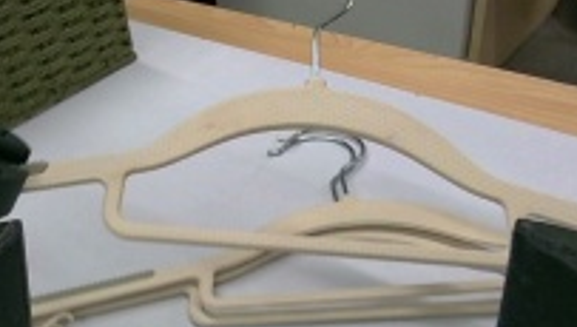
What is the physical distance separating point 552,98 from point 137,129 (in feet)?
0.949

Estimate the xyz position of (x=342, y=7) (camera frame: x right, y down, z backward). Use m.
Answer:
(0.134, -0.403, -1.673)

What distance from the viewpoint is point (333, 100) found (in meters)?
0.243

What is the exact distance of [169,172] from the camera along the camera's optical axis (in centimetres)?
38.1

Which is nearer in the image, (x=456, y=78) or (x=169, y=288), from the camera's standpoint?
(x=169, y=288)

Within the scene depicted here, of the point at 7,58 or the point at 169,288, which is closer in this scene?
the point at 169,288

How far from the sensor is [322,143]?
1.301ft

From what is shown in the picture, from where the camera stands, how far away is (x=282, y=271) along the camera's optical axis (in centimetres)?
30.6

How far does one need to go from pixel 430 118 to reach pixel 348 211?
11.6 centimetres

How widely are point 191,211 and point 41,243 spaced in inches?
3.42

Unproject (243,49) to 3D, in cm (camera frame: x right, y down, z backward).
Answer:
(-3.9, -9.2, -51.4)

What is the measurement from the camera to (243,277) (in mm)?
304

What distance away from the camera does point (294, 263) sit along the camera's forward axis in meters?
0.310

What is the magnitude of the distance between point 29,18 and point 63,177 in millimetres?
251

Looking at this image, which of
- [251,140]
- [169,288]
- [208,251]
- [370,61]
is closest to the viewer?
[169,288]

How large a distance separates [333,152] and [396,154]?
37mm

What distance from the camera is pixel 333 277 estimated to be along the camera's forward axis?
301 millimetres

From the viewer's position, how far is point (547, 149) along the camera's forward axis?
0.375 m

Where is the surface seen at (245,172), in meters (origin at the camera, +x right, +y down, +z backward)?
(-0.027, 0.005, -0.377)

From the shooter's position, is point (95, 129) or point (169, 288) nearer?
point (169, 288)

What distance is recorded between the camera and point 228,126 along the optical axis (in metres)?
0.233

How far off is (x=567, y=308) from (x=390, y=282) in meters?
0.211

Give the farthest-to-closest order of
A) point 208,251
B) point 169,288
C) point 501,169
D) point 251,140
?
point 251,140, point 501,169, point 208,251, point 169,288
